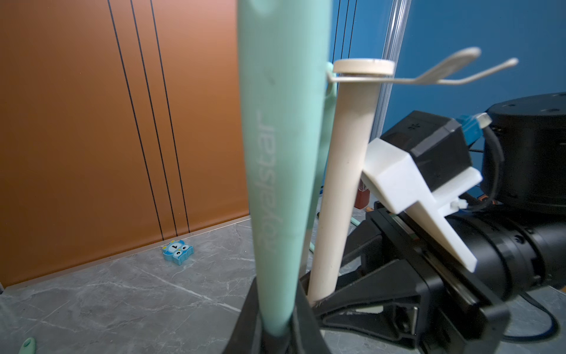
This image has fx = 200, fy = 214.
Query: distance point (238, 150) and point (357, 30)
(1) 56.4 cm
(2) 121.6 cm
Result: 1
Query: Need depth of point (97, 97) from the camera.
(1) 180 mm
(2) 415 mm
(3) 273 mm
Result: 2
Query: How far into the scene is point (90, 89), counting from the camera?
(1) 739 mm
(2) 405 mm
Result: 2
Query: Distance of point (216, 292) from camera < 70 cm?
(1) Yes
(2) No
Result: 1
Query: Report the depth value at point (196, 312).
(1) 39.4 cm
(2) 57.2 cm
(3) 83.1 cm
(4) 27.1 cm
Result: 1
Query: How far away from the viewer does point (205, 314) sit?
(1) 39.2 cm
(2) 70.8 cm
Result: 1
